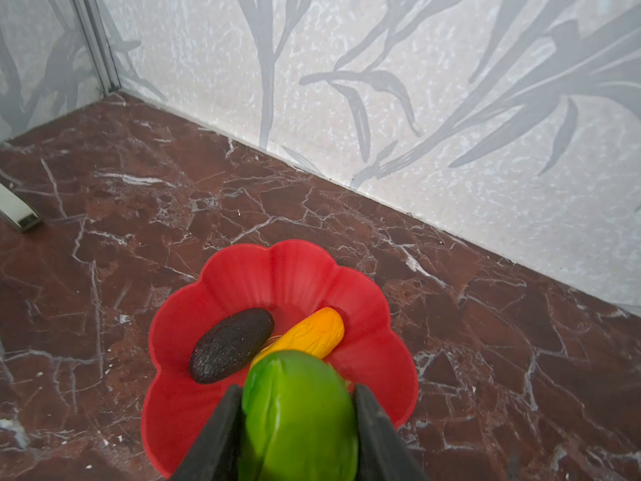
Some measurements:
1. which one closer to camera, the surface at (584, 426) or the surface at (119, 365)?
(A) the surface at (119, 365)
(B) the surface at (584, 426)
A
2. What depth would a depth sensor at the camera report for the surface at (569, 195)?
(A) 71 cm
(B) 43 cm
B
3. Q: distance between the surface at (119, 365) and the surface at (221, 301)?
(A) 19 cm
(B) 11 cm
B
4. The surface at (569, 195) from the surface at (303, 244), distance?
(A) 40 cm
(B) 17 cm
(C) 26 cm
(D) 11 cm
A
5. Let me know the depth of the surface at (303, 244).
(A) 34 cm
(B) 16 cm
A
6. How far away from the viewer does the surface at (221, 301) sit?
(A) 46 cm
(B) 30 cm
B
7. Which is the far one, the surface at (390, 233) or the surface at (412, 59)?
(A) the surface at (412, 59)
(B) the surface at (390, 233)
B
